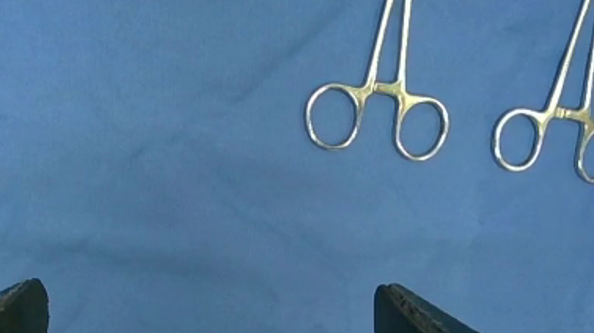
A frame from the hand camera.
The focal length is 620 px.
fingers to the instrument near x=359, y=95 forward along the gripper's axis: 5.9 in
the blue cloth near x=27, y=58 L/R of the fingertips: left
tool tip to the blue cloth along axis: 5.4 in
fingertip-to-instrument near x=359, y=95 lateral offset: right 2.4 in
